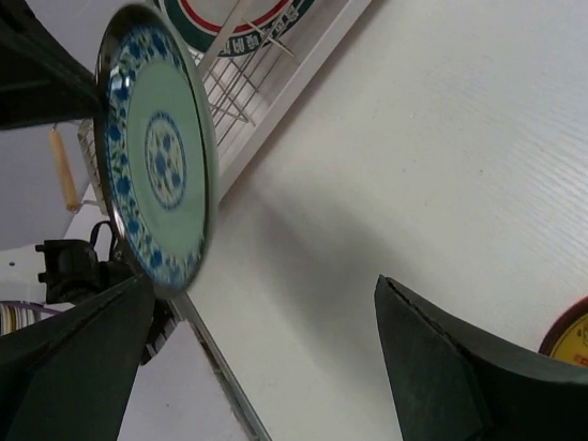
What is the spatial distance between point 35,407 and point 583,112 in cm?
37.6

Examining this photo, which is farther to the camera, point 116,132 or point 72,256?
point 72,256

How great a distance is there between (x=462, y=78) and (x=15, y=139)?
724 mm

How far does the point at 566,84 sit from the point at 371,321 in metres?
0.25

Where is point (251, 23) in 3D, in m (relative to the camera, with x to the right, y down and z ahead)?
(-0.045, -0.206, 0.442)

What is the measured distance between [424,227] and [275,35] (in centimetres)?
27.0

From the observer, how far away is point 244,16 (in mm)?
436

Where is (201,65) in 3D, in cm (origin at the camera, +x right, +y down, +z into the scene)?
(-8.8, -14.7, 40.1)

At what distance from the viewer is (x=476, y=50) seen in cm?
38.1

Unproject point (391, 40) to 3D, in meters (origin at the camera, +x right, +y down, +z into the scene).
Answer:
(0.101, -0.186, 0.442)

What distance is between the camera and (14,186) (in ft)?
2.51

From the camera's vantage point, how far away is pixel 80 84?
25.3 centimetres

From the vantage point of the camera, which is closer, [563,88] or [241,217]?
[563,88]

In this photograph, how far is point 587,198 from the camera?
30.5cm

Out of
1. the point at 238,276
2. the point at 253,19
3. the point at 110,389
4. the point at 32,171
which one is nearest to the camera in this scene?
the point at 110,389

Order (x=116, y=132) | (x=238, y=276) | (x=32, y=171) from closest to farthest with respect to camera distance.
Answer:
(x=116, y=132) < (x=238, y=276) < (x=32, y=171)

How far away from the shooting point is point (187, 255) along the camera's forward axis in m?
0.21

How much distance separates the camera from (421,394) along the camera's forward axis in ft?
0.33

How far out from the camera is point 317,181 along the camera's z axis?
1.538 ft

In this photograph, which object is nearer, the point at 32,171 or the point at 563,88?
the point at 563,88

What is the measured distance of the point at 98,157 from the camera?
0.27 meters

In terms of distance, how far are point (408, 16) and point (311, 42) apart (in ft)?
0.36

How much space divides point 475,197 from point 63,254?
0.50 metres
